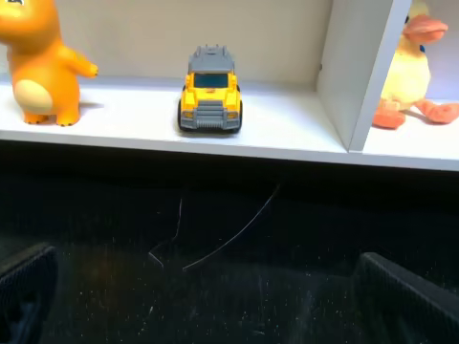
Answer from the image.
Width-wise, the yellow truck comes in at 5.2 cm.
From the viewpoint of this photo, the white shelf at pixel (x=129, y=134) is 31.3 cm away.
